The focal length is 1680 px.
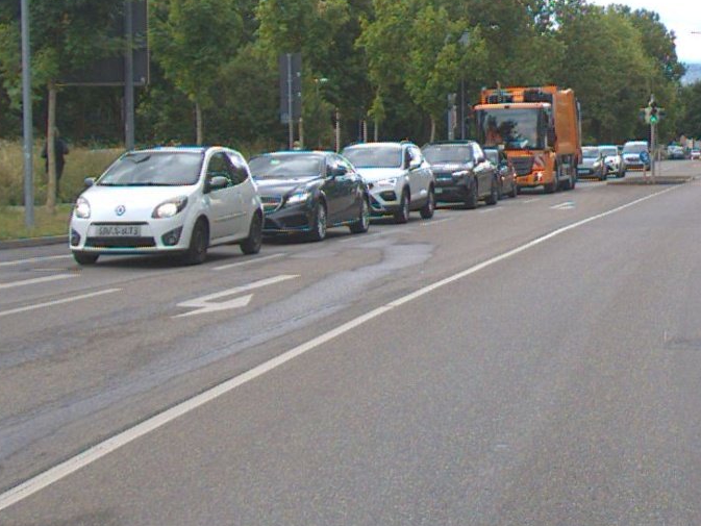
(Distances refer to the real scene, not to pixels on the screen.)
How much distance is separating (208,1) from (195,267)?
61.8 feet

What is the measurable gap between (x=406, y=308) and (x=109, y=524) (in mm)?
7978

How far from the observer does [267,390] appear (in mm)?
10183

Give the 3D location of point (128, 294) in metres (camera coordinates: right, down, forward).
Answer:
(-2.12, 0.27, 16.82)

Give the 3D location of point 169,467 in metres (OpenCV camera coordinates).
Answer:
(-0.81, 0.88, 7.93)

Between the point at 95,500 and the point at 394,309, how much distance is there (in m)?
7.44

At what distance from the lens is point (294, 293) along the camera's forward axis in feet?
54.1

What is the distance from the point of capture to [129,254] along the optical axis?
21.3 meters

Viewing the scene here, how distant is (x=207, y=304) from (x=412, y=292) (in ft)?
6.61

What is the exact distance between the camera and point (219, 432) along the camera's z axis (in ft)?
29.1

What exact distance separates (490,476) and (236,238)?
52.6 feet

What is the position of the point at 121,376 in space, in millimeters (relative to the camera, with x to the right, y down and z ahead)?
(-1410, 664, 10852)

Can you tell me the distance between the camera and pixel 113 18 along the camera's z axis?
31.6 meters

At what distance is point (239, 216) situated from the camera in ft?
75.8

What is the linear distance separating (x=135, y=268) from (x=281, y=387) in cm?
1025

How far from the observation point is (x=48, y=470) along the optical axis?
7.83m

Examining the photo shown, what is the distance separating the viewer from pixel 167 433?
8.83 m

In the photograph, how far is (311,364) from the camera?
1123 cm
